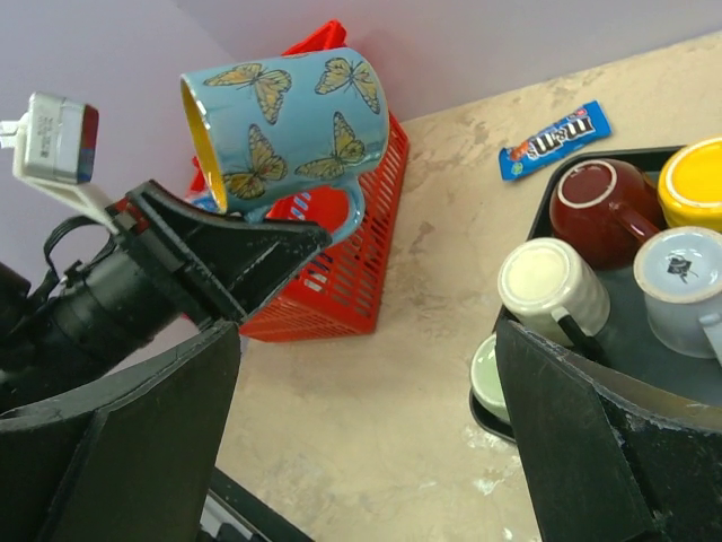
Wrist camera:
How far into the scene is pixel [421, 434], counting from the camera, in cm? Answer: 52.7
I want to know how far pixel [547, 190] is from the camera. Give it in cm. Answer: 53.5
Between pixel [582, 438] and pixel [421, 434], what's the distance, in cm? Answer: 46.5
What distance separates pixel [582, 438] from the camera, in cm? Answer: 8.8
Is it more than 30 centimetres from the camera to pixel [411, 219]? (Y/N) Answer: Y
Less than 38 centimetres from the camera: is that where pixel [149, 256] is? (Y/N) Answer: Y
